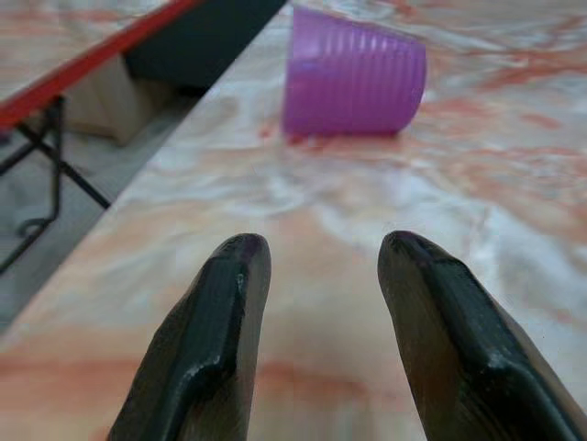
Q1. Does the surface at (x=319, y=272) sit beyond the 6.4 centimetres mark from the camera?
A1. yes

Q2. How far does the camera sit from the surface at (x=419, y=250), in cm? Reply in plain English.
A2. In this image, the depth of the surface at (x=419, y=250) is roughly 8.3 centimetres.

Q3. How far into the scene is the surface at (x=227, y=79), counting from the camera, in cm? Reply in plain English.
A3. The range from the camera to the surface at (x=227, y=79) is 30.3 centimetres.

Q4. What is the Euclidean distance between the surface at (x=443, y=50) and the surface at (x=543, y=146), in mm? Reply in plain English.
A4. Between the surface at (x=443, y=50) and the surface at (x=543, y=146), the distance is 167 millimetres.

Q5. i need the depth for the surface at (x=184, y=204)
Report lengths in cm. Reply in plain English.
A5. The distance from the camera to the surface at (x=184, y=204) is 19.2 centimetres.

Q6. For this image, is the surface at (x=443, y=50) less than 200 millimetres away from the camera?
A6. no

